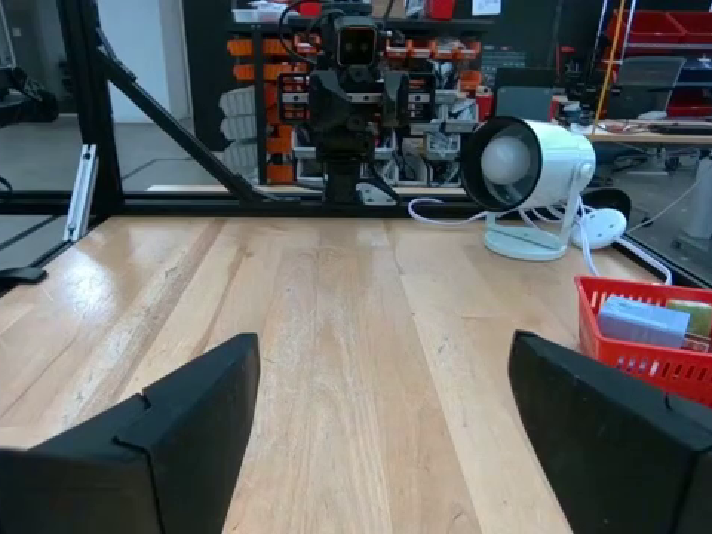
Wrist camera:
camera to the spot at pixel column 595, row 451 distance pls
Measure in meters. 0.076 meters
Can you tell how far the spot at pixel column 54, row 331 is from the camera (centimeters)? 41.0 centimeters
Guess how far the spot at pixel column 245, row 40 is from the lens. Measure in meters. 2.467 meters
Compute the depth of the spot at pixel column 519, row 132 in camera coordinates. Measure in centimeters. 54.6 centimeters
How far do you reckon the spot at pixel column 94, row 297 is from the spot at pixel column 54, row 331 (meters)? 0.064 meters
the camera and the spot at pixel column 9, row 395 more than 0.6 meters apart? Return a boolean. False
